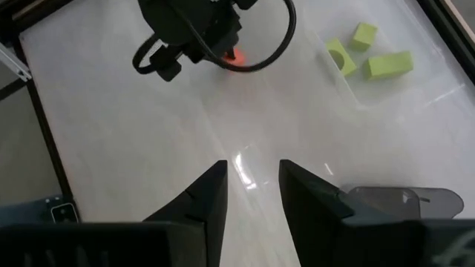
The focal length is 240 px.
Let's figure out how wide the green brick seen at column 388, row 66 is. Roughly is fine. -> 34 mm
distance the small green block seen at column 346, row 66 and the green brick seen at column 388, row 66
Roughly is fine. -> 59 mm
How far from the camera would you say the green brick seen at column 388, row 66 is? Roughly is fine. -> 366 mm
